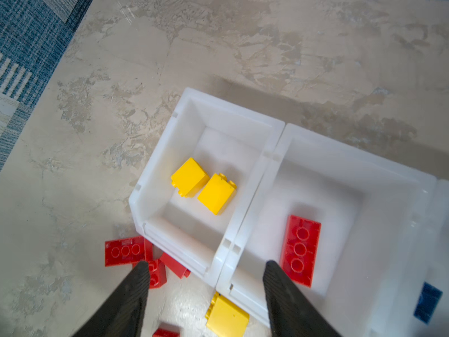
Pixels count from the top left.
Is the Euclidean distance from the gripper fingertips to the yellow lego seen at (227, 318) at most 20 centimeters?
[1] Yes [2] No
[1] Yes
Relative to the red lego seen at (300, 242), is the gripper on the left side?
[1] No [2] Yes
[2] Yes
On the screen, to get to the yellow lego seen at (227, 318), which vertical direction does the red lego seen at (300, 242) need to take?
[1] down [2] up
[1] down
